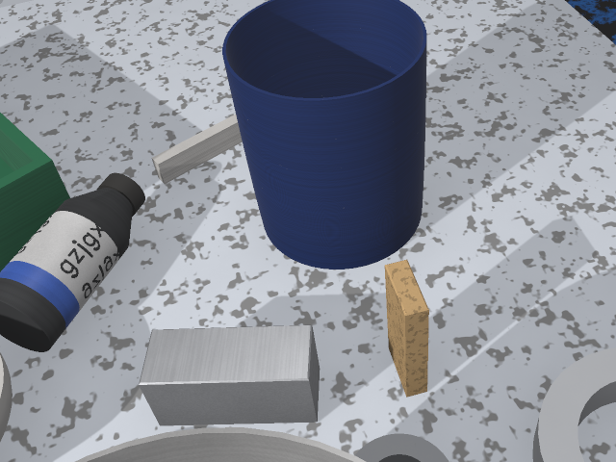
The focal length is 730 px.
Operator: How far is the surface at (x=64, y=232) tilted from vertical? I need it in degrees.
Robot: 77
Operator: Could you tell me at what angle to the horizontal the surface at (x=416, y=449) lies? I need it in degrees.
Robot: 0
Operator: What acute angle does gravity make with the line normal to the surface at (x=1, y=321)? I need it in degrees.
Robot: 90
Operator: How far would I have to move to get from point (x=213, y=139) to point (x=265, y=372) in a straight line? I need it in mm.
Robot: 236
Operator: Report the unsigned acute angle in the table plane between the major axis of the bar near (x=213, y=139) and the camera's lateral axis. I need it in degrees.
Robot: 37
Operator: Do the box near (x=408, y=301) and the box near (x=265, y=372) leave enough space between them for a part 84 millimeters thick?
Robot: No.
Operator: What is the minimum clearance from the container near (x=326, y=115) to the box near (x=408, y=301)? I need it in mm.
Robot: 65
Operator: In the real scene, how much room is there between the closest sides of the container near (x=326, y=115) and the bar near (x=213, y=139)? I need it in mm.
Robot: 55
